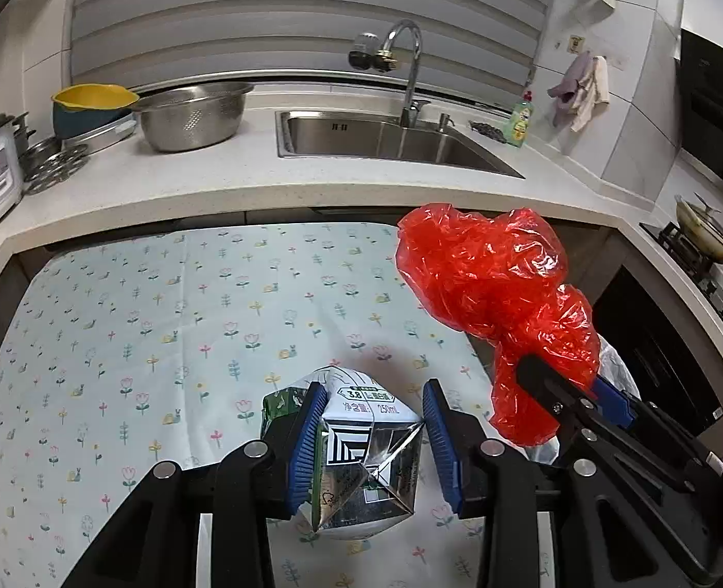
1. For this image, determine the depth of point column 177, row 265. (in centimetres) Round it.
38 cm
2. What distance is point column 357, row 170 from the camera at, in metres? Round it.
0.50 m
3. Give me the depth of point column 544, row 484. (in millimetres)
60 mm
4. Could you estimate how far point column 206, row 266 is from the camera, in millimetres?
388 mm
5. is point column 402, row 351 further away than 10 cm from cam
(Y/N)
Y
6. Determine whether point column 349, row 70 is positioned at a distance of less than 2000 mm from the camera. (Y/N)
Y
